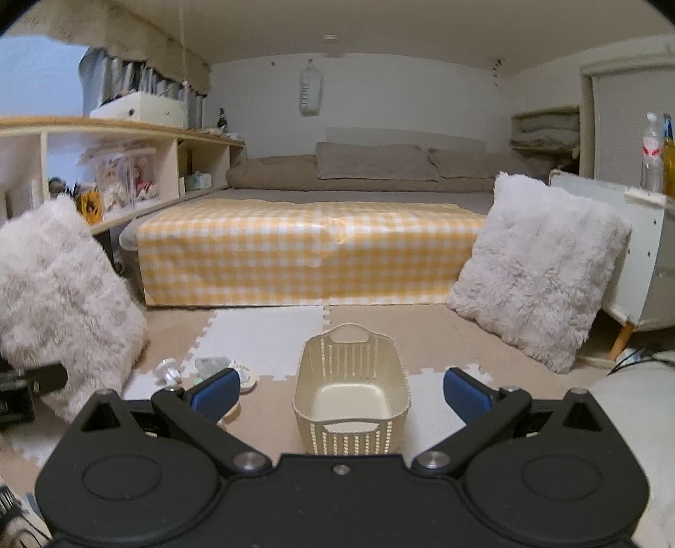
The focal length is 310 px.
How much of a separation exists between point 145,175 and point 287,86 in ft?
4.323

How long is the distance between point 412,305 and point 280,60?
1.962m

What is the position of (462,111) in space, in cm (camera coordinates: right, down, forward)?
(84.1, -130.2, 188.5)

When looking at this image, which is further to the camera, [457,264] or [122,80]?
[122,80]

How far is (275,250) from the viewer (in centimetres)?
71.9

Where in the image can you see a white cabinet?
(646,261)

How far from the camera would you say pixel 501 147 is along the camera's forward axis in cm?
199.6

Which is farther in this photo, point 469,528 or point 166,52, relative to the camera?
point 166,52

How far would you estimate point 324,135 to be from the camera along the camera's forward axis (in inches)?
76.47

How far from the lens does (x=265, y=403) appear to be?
46.8cm

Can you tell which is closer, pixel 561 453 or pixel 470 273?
pixel 561 453

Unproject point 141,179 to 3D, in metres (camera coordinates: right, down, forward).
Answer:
(-0.763, -0.419, 0.938)

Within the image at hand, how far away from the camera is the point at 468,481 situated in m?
0.047

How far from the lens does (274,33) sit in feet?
4.494

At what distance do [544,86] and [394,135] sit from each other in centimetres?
114.2

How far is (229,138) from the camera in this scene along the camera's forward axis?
5.272ft

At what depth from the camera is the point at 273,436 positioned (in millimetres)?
406

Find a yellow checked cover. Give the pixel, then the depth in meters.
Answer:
(312,249), 0.720 meters

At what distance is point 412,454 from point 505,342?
36.8 cm
